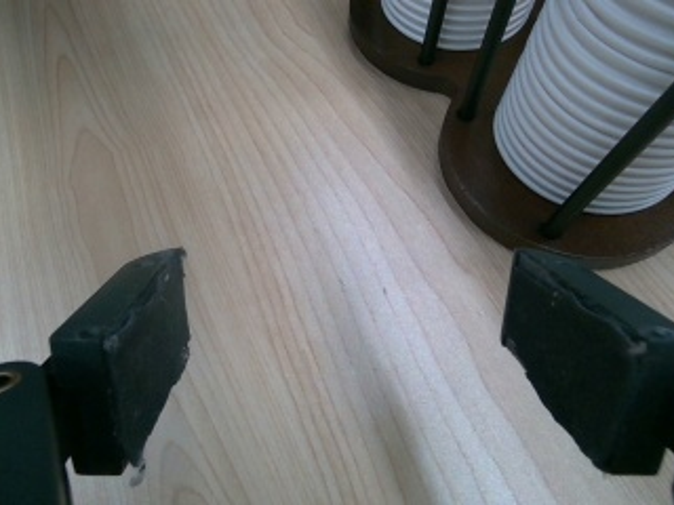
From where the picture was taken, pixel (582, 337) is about 7.6 cm away.
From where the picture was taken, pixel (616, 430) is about 7.1 cm away.
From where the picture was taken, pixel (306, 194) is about 20.2 cm away.
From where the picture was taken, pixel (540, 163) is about 17.8 cm away.
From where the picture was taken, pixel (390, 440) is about 15.8 cm away.
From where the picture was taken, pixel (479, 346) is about 17.3 cm away.
